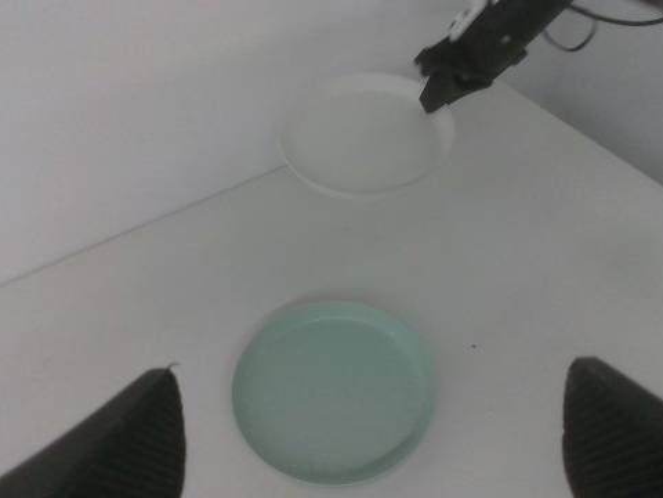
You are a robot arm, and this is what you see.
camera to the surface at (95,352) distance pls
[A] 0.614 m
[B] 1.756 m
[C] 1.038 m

A

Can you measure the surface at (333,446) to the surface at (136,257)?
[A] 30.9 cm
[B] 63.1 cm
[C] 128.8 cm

A

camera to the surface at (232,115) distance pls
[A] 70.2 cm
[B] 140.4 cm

A

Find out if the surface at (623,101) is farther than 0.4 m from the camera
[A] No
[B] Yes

B

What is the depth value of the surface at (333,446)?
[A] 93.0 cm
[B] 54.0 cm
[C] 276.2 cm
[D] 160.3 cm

B

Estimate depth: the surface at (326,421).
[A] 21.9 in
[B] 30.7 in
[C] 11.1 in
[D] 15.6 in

A

